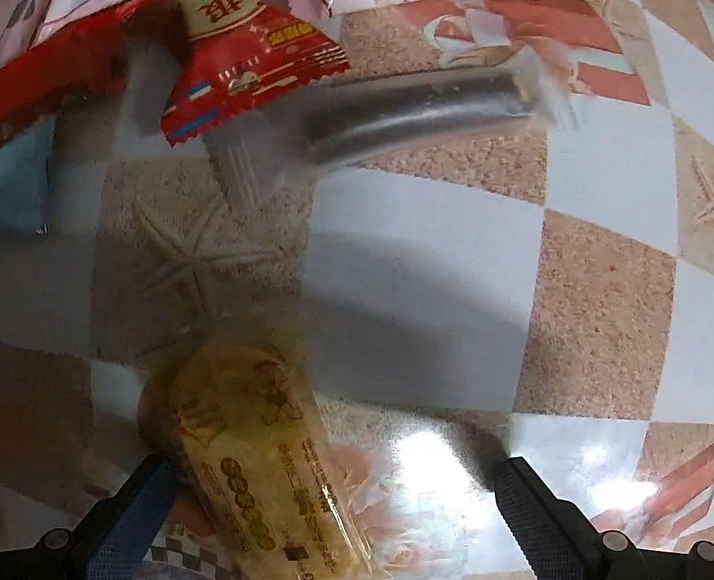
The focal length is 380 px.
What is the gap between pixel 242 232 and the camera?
0.098 meters

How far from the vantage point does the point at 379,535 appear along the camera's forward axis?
0.331 ft

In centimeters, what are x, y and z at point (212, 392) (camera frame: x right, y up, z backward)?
(-3.5, -2.4, -8.6)

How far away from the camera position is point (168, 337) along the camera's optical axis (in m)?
0.097

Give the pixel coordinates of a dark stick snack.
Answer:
(417, 107)

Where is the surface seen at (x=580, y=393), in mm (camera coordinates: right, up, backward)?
(72, -30, -103)

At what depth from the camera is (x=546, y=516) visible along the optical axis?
70mm

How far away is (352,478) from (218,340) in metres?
0.055

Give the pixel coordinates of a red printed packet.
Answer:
[244,63]

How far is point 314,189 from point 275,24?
52 mm

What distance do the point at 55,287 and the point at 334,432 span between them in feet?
0.330

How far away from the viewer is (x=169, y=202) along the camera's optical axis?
97 mm

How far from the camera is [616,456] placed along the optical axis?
105 mm

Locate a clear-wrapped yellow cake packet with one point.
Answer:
[269,471]

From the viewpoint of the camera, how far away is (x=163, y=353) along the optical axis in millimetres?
97

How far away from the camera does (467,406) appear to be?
10.2 cm
